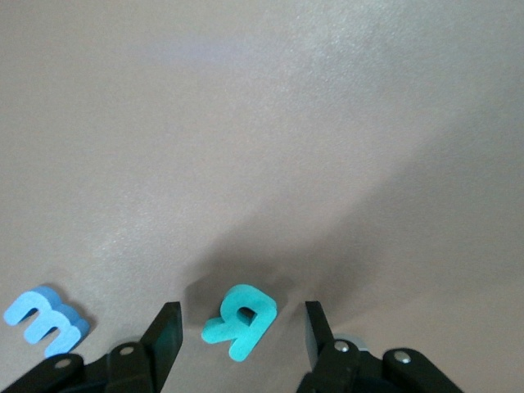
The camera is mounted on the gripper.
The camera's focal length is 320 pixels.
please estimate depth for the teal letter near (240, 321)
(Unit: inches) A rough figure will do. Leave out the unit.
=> 6
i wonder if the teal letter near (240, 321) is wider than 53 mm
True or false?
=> false
